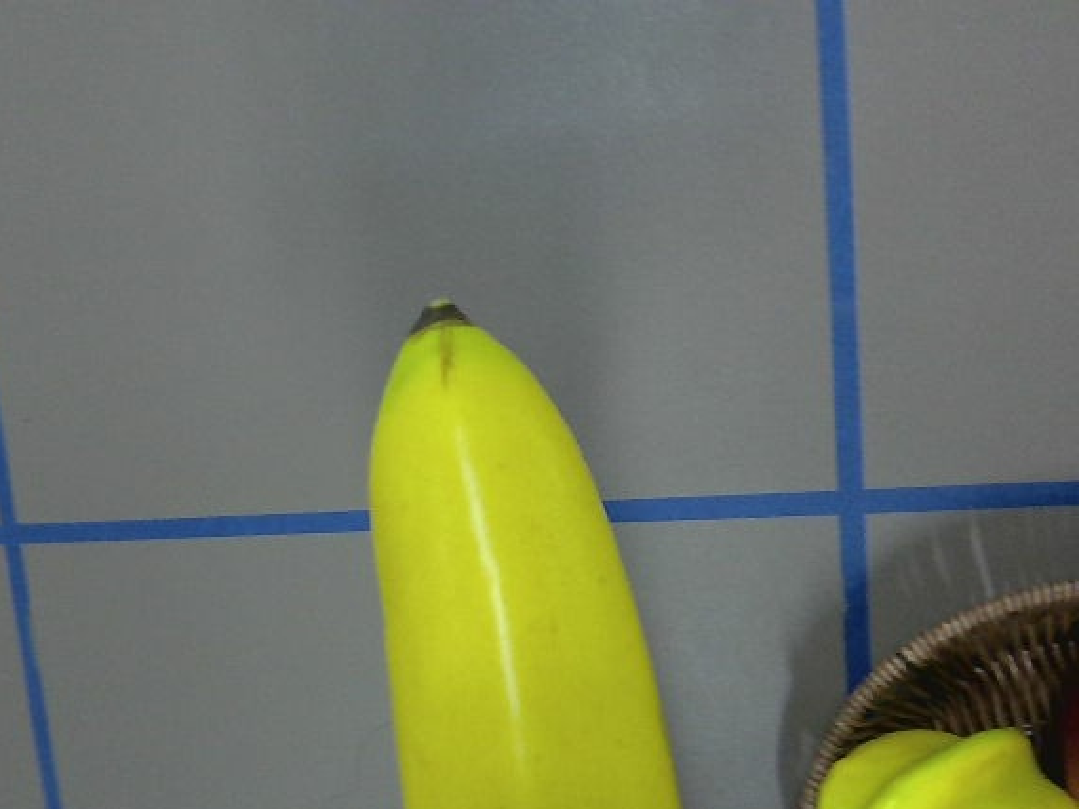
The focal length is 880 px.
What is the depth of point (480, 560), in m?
0.127
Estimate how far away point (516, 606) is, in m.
0.125
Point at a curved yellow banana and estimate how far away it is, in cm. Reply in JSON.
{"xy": [539, 785], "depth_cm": 12.4}
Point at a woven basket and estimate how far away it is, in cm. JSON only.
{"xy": [996, 667], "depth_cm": 34.6}
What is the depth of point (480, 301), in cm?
38.7
